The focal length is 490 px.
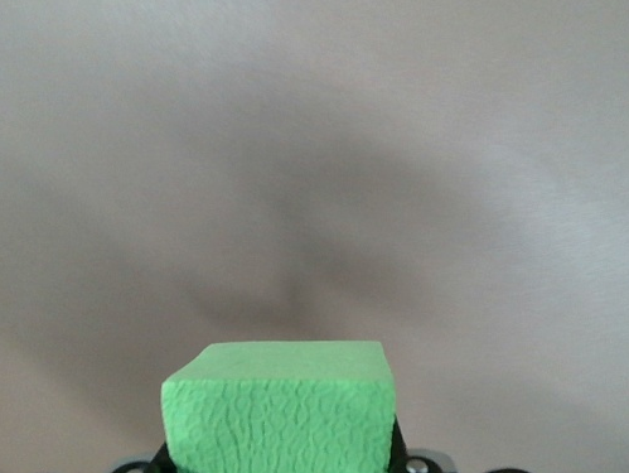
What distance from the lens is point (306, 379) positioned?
11.7 centimetres

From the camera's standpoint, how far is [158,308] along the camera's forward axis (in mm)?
332

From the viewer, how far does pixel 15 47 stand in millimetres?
346

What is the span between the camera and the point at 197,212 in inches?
12.53

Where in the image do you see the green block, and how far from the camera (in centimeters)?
(279, 438), 11.7 centimeters

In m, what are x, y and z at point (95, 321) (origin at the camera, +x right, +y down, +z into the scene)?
(-0.156, 0.060, 0.347)

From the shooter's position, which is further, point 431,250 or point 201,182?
point 201,182

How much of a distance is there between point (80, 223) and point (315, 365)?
0.896 ft

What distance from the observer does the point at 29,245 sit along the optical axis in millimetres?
358

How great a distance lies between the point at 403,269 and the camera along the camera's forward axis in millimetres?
285

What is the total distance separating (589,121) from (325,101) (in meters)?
0.143

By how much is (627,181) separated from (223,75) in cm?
23.7

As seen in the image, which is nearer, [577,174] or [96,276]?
[577,174]

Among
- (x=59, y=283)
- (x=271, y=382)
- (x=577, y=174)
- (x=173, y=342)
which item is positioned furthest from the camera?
(x=59, y=283)

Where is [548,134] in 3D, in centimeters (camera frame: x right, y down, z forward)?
(12.5, -5.4, 25.7)

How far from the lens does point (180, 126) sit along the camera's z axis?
0.316m

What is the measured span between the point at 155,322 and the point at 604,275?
0.277m

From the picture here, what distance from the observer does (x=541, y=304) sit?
26.5cm
